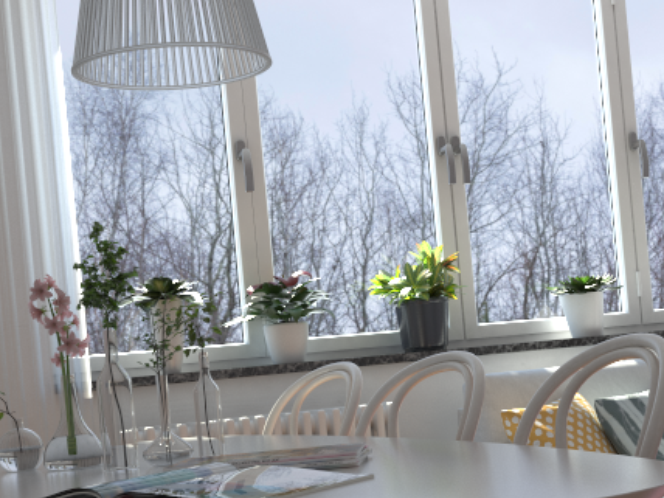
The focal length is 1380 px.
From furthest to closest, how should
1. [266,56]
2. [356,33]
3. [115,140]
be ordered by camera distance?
1. [356,33]
2. [115,140]
3. [266,56]

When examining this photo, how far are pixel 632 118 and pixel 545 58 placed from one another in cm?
42

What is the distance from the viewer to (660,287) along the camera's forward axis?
5348 millimetres

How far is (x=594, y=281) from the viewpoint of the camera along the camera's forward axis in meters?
4.95

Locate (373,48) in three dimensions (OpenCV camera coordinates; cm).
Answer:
(15, -72, 505)

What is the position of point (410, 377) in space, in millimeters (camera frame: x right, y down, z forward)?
(154, 252, 2681)

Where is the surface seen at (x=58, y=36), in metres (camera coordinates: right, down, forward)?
(-0.83, -0.64, 4.33)

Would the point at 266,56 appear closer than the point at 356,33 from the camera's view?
Yes

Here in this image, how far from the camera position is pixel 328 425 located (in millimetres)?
4378

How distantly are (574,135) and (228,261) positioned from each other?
1.47m

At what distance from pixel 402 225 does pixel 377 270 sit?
19 centimetres

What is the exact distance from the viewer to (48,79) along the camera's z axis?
434cm

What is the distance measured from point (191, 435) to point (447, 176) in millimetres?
1452

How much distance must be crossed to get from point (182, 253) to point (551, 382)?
276 cm

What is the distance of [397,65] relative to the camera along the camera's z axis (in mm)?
5072

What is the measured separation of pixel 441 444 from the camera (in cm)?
217

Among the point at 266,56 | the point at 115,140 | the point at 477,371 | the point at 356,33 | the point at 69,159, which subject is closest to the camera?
the point at 266,56

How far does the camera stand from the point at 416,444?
2229 millimetres

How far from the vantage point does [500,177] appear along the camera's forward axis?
5166 mm

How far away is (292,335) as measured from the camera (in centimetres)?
458

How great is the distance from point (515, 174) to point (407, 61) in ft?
1.93

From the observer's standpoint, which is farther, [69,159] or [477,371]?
[69,159]

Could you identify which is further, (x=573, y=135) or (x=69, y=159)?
(x=573, y=135)
